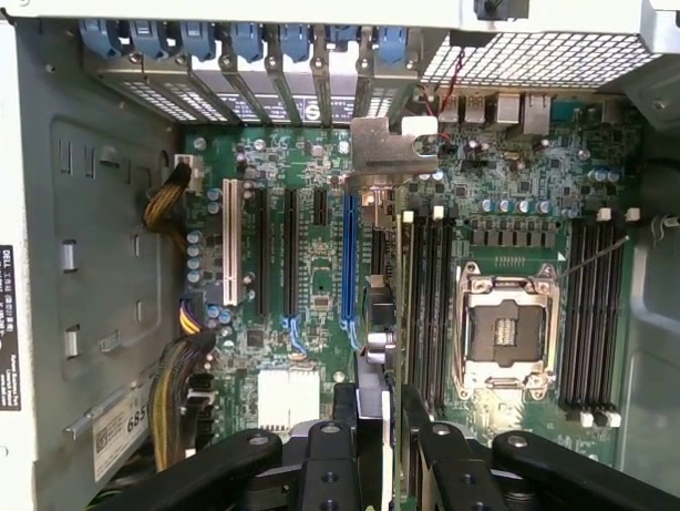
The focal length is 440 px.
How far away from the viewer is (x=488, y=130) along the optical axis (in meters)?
0.297

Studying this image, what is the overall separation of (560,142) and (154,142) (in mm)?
272

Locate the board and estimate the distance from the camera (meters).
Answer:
(322,279), 0.311 meters

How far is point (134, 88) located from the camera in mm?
217

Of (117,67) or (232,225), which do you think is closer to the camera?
(117,67)

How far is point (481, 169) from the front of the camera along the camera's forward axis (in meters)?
0.305

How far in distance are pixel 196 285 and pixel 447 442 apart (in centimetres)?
24.0

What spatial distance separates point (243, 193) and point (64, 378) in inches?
6.17

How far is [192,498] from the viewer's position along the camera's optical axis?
86 mm

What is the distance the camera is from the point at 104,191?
0.219m

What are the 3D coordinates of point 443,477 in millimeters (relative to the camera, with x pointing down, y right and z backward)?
(45, 21, -88)

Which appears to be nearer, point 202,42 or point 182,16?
point 182,16

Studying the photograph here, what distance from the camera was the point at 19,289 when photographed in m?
0.167

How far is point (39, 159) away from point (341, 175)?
0.590 ft

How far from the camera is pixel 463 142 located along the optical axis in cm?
30.1

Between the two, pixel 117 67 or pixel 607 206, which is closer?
pixel 117 67

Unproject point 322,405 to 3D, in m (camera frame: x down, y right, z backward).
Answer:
(0.110, -0.013, -0.320)

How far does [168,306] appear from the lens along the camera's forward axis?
0.966 ft
